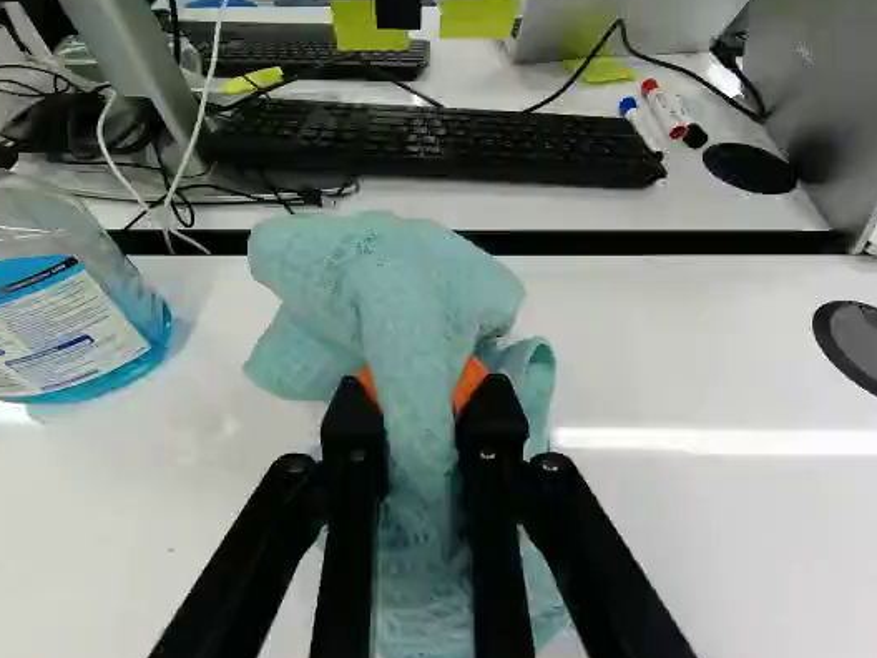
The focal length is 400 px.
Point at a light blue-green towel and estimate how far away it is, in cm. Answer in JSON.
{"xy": [387, 293], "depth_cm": 13.0}
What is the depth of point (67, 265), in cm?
20.3
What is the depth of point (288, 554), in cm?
11.5
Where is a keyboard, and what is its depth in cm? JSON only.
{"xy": [273, 132], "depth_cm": 40.0}
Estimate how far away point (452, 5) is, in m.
0.380
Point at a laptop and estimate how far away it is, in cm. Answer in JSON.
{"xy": [841, 44], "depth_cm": 30.8}
